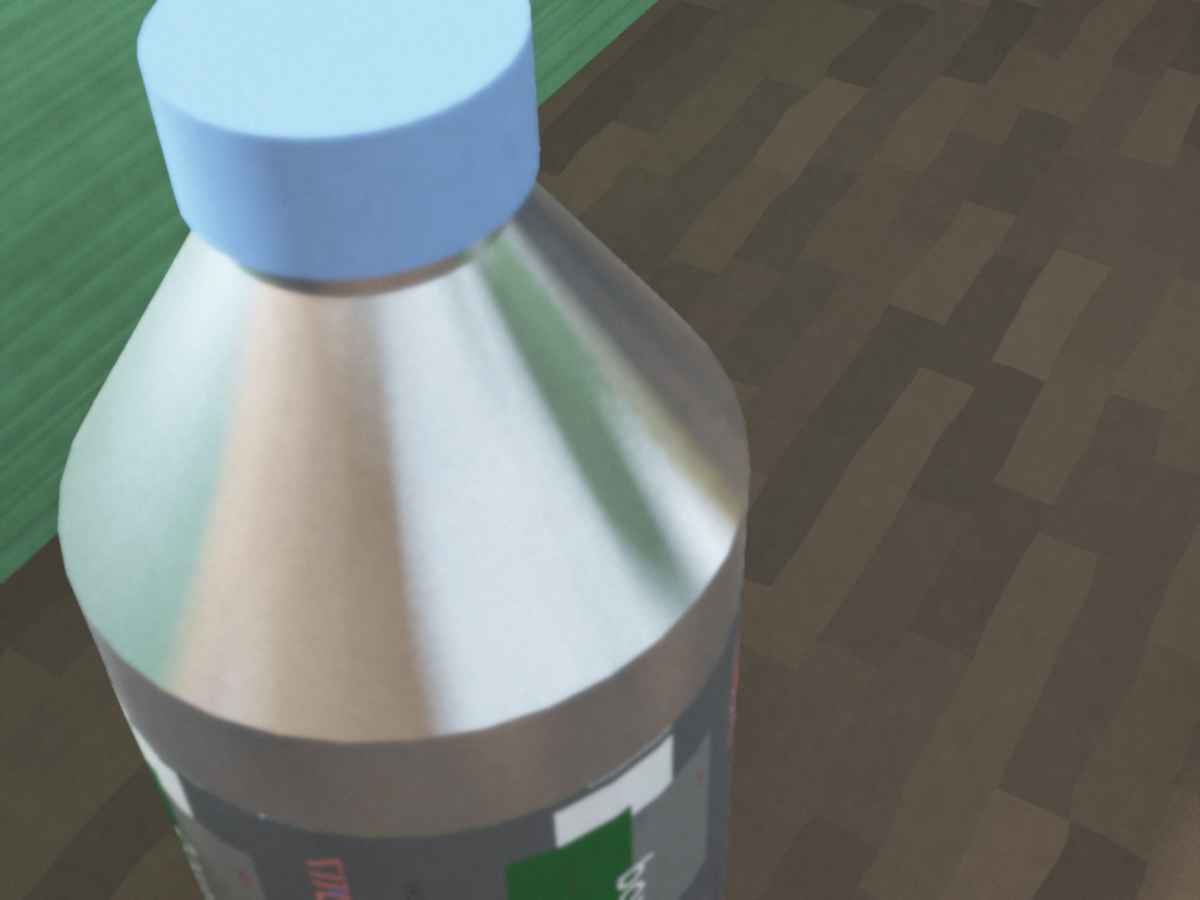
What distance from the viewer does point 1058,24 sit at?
40.7 centimetres

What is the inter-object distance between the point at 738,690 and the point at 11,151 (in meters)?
0.147

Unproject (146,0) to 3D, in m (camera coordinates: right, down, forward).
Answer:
(-0.076, -0.075, 0.264)

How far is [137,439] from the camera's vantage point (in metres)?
0.138

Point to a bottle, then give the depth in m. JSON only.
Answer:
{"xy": [407, 486], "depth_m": 0.128}

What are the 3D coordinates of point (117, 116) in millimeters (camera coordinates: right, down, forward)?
(-82, -57, 268)

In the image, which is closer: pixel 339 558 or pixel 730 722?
pixel 339 558

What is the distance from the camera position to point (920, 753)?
0.257 metres

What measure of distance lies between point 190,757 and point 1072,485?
7.82 inches

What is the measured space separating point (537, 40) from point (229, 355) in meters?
0.263

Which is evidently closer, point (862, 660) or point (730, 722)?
point (730, 722)

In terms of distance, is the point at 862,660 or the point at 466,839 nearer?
the point at 466,839

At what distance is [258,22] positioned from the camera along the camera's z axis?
0.400 ft

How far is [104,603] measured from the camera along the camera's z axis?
0.141m

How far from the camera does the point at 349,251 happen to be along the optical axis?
0.119m

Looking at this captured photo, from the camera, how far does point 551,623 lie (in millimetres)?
134

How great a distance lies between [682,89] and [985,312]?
104 mm

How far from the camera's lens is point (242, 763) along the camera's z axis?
140 mm
